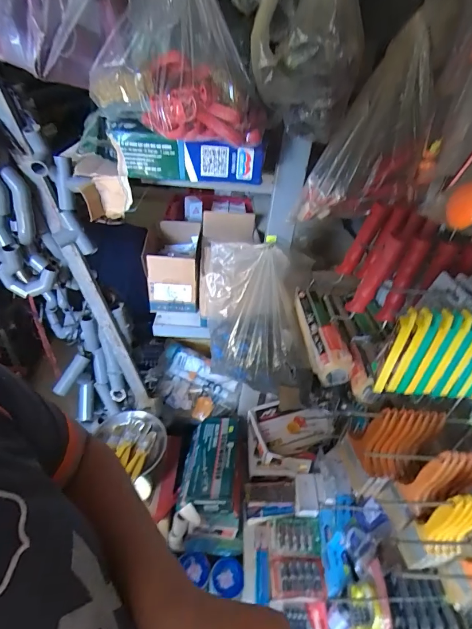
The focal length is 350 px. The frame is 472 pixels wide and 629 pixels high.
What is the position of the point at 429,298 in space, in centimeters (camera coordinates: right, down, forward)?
(26.0, -2.1, 46.6)

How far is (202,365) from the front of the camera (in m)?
1.234

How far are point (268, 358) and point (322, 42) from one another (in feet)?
2.002

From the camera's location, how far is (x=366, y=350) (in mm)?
632

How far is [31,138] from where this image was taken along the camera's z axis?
64.9 centimetres

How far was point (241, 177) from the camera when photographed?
2.017 feet

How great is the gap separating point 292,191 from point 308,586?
3.269ft

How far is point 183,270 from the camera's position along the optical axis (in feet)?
2.980

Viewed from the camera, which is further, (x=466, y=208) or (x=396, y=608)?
(x=396, y=608)

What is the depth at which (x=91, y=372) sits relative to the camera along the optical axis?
106.7cm

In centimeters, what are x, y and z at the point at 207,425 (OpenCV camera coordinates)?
(-9.2, 36.2, 113.2)

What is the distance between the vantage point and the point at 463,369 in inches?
17.66

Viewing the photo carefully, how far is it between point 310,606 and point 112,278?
1.344 m

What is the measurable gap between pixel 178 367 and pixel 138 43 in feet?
3.073

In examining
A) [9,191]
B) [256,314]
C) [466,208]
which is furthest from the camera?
[256,314]

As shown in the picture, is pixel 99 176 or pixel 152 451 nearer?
pixel 99 176

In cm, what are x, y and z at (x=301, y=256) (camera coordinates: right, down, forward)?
(16.0, -14.2, 85.1)

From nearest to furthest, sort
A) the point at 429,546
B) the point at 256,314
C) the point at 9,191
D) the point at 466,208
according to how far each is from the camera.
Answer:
the point at 466,208 < the point at 429,546 < the point at 9,191 < the point at 256,314

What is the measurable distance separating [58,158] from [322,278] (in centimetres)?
62.9

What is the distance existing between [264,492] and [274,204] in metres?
0.832

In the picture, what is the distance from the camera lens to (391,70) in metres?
0.579

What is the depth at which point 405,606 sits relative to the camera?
1.833 feet

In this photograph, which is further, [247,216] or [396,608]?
[247,216]
